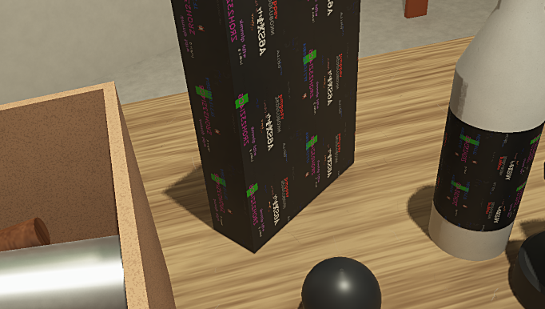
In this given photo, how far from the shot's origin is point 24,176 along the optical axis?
389mm

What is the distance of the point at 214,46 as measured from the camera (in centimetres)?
39.9

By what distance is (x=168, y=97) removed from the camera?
806mm

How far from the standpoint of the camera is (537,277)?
0.44 m

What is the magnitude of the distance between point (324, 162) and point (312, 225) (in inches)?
2.89

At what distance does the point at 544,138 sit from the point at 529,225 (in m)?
0.17

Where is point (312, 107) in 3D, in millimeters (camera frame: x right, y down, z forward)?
(40, -47, 515)

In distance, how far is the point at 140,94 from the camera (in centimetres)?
271.6

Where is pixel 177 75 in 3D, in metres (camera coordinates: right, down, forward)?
(-0.541, -0.446, 2.868)

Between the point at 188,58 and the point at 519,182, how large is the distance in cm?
30.4

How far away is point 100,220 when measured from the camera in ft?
1.43

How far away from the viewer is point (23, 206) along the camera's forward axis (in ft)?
1.32

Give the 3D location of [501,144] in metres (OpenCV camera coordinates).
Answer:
(0.185, -0.008, 0.419)

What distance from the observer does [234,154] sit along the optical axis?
1.496ft

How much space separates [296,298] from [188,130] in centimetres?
33.4

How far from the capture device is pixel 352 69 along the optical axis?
55.2cm
